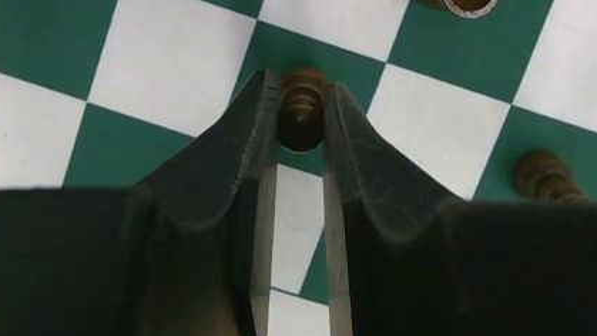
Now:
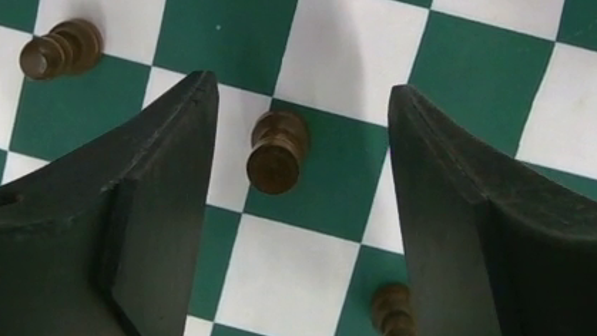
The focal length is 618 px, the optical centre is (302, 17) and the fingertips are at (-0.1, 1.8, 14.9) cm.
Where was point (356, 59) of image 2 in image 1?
out of view
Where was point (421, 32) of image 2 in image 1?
out of view
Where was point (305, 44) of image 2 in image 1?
out of view
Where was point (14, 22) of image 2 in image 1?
out of view
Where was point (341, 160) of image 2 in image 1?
[502, 9]
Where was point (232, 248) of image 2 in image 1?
[371, 101]
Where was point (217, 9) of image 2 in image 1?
out of view
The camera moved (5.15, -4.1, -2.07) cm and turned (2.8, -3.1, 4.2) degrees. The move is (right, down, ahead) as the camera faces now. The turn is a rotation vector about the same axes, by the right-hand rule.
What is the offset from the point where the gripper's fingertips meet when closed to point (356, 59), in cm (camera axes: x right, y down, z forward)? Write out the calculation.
Same point in image 1: out of view, so can't triangulate
Depth: about 18.0 cm
Right of the camera = (x - centre x) * depth / focal length = (356 - 302) * 18.0 / 618 = 1.6 cm
Down from the camera = (y - centre y) * depth / focal length = (59 - 17) * 18.0 / 618 = 1.2 cm
From the fingertips = (right, down, depth) - fingertips = (1.6, 1.2, 18.0) - (-0.1, 1.8, 14.9) = (1.7, -0.6, 3.1) cm
Would the fingertips close on that exact spot? no
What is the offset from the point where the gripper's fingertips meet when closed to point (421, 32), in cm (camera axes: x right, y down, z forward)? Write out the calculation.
Same point in image 1: out of view, so can't triangulate
Depth: about 17.8 cm
Right of the camera = (x - centre x) * depth / focal length = (421 - 302) * 17.8 / 618 = 3.4 cm
Down from the camera = (y - centre y) * depth / focal length = (32 - 17) * 17.8 / 618 = 0.4 cm
From the fingertips = (right, down, depth) - fingertips = (3.4, 0.4, 17.8) - (-0.1, 1.8, 14.9) = (3.5, -1.4, 2.9) cm
Would the fingertips close on that exact spot? no
